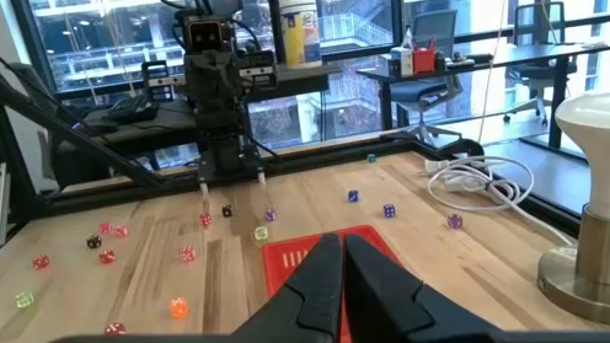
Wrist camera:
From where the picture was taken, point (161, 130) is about 1045 millimetres away.
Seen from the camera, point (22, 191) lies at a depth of 671 millimetres.
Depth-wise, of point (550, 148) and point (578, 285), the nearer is point (578, 285).
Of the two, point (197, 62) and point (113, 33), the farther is point (113, 33).
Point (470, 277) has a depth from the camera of 394 millimetres.
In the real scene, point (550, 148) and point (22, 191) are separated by 3267 millimetres, point to point.
